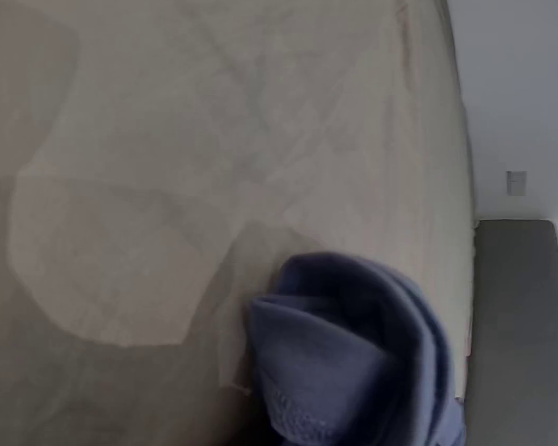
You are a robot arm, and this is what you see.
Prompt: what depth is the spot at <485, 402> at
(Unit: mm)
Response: 844 mm

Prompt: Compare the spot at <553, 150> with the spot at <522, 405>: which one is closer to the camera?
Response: The spot at <522, 405>

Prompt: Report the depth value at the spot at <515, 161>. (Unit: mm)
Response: 1156 mm

